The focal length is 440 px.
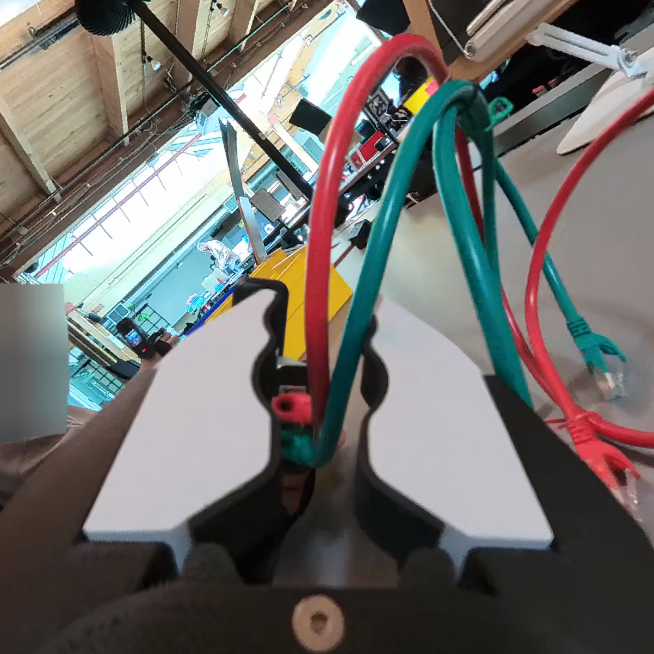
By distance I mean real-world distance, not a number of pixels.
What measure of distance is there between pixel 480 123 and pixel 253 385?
119 mm

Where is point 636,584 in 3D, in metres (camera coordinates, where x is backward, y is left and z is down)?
(-0.060, -0.041, 0.034)

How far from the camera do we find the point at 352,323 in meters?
0.116

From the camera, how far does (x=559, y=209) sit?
0.207m

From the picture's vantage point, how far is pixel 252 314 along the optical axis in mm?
114

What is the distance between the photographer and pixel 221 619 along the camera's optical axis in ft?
0.167

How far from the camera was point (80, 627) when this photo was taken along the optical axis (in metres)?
0.050

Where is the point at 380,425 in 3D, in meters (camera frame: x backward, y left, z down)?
(-0.082, -0.010, 0.018)

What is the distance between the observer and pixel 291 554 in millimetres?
290

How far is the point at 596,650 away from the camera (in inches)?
2.09

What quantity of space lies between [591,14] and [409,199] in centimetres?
135.2

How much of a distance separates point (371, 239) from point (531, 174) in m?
0.443

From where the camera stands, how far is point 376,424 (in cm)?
8.3

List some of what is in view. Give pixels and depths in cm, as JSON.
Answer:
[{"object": "red plug", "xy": [290, 408], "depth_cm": 21.6}]
